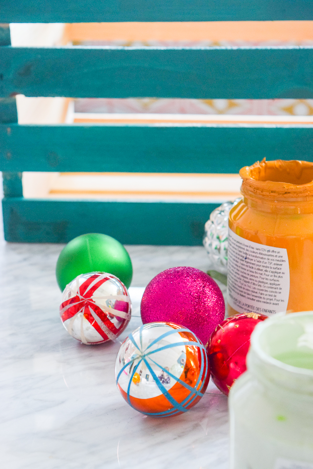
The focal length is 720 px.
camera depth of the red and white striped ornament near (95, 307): 52.3 centimetres
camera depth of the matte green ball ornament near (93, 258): 58.1 centimetres
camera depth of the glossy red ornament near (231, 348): 47.6 centimetres
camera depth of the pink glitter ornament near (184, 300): 52.0 centimetres
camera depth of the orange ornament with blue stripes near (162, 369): 45.3 centimetres
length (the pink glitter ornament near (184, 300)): 6.0 centimetres
